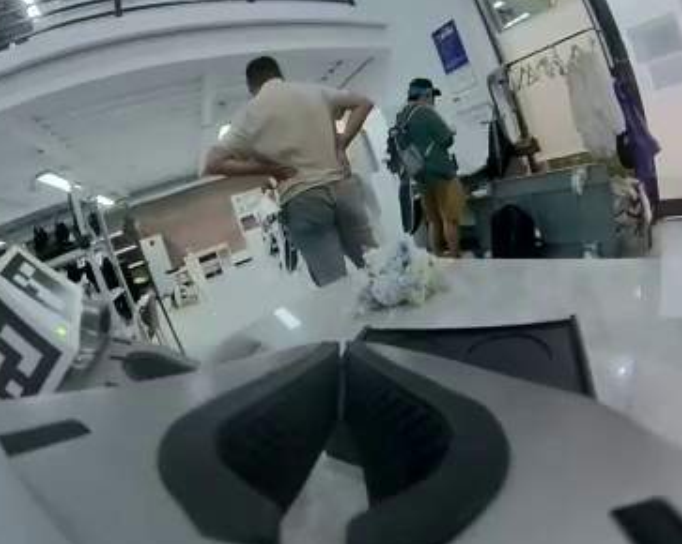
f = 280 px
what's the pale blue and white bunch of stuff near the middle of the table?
a bunch of flowers

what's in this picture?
a gripper's dark jaws point across a pale tabletop toward two people standing in a bright indoor space.

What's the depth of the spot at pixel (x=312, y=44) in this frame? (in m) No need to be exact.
About 2.1 m.

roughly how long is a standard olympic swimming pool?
it's about 50 metres long.

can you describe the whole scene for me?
it's a tilted, wide-angle view over a shiny pale table with a bunch of flowers and a black tray-like object on it. two people stand beyond the table, both turned mostly away from the camera. behind them there's a clothes rack with hangers, some shelving and an upper level with a railing.

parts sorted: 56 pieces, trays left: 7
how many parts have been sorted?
56 pieces

